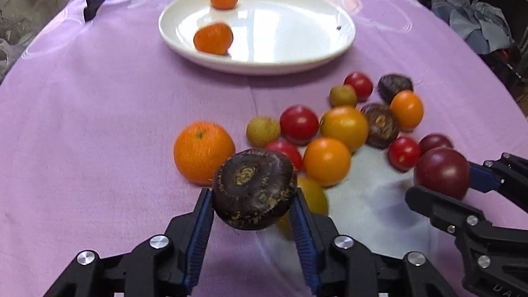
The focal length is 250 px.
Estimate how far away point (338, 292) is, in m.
0.064
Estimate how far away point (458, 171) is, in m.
0.109
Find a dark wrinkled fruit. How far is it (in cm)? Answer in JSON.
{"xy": [254, 183], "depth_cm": 10.5}
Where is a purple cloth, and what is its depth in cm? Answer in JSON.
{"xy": [72, 131], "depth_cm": 20.5}
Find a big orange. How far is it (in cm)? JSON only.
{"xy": [203, 151], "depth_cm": 16.3}
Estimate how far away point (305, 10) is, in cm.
35.0
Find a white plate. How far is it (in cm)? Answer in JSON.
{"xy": [294, 62], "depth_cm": 21.7}
